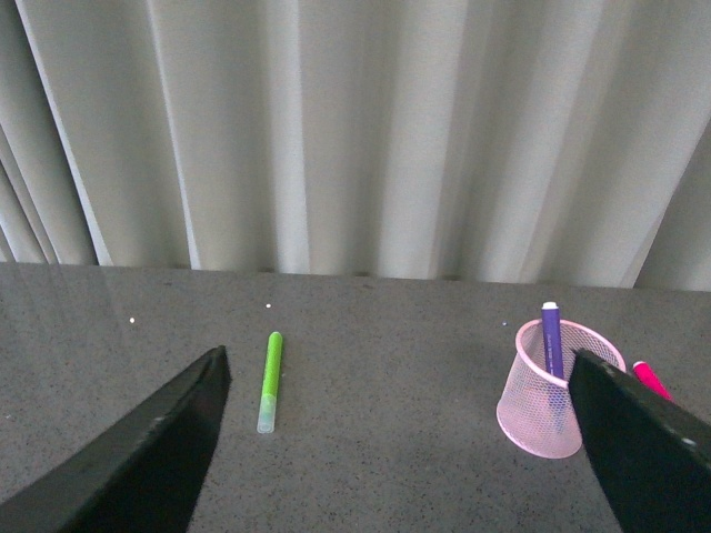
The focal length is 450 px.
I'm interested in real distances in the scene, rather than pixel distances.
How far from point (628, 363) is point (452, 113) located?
0.364 metres

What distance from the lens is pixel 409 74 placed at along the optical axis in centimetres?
51.5

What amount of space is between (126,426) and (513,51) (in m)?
0.575

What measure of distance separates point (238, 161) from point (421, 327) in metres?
0.325

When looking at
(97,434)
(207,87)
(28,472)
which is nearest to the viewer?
(28,472)

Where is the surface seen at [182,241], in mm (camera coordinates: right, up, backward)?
(-260, 47, -669)

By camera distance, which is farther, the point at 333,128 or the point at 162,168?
the point at 162,168

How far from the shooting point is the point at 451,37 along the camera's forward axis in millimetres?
479

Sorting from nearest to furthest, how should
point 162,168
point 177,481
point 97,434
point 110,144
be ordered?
point 177,481
point 97,434
point 110,144
point 162,168

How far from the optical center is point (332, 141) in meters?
0.551

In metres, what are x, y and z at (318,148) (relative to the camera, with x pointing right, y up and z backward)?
(-0.045, 0.154, -0.548)

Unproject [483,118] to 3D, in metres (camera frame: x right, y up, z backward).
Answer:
(0.166, 0.199, -0.568)

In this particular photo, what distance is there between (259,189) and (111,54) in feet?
0.766

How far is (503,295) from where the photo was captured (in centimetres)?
63.4

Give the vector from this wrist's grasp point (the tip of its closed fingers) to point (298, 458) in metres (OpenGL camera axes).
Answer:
(-0.059, -0.144, -0.292)

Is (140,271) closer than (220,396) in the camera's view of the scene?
No

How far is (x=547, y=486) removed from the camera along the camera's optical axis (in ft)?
1.245

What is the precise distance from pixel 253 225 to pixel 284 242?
54 mm

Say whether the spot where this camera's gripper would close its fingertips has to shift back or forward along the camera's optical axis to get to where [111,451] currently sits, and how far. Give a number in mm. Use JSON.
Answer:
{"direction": "back", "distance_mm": 35}

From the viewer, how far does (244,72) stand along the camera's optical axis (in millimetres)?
533

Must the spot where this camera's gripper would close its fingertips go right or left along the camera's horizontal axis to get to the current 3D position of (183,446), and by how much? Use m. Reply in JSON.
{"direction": "left", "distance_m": 0.040}

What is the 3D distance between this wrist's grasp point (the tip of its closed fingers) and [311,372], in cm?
39.7

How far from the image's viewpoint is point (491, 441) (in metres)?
0.418

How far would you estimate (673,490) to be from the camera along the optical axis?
0.235ft

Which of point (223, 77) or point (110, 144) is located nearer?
point (223, 77)

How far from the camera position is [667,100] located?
524mm

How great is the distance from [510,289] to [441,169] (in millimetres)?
213
